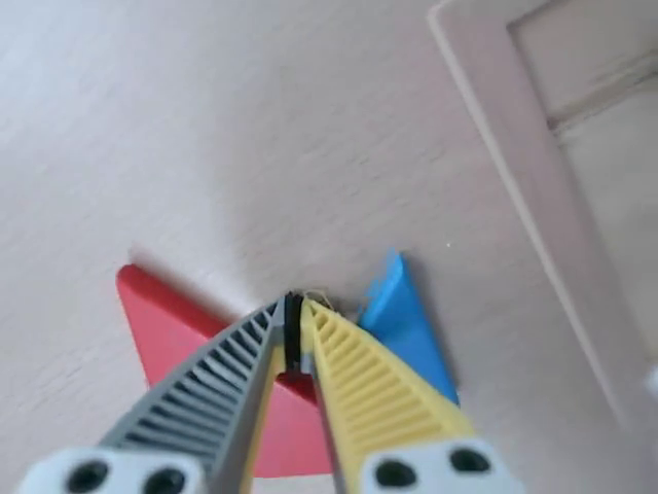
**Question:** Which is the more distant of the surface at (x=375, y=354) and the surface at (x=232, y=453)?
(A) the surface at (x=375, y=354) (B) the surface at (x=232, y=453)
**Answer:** (A)

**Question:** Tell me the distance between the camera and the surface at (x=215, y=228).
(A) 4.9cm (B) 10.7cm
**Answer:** (B)

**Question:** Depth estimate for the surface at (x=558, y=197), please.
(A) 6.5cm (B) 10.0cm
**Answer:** (B)

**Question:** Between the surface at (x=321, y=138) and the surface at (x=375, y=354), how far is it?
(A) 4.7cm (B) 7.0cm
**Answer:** (A)

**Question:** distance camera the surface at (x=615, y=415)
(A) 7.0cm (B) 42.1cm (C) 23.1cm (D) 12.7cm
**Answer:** (D)

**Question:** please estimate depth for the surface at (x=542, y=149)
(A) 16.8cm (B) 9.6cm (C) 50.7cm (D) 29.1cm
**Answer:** (B)

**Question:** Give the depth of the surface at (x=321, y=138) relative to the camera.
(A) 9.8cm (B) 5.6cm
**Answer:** (A)

